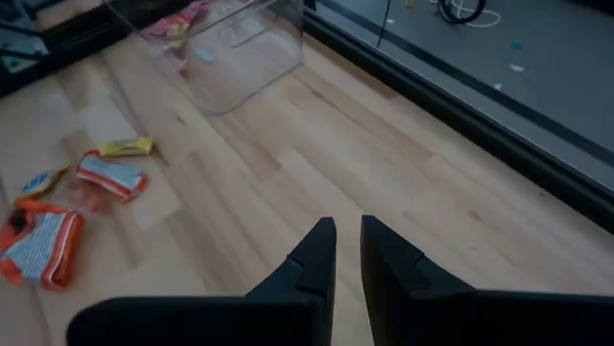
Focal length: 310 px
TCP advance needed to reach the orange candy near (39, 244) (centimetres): 12.5
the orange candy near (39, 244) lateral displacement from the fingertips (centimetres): 23.7 left
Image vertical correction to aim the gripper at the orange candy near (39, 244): down
